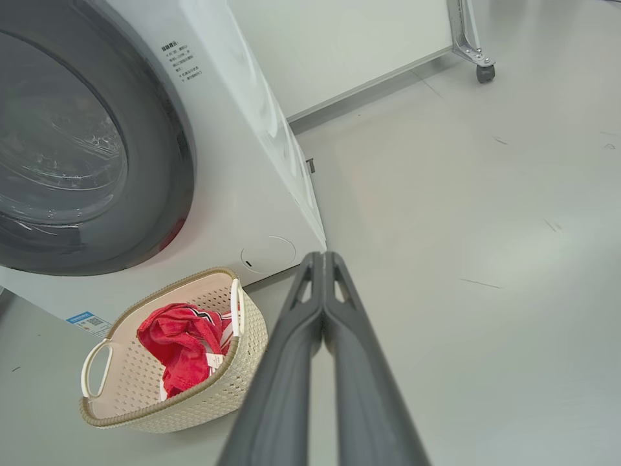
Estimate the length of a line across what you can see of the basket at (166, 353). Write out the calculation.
True size ≈ 25.2 cm
Opposite edges: (143, 300), (197, 425)
Apparent size = √((197 − 143)² + (425 − 300)²) = 136 px
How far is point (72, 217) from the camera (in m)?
0.53
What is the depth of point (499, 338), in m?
0.46
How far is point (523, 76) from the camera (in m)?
0.85
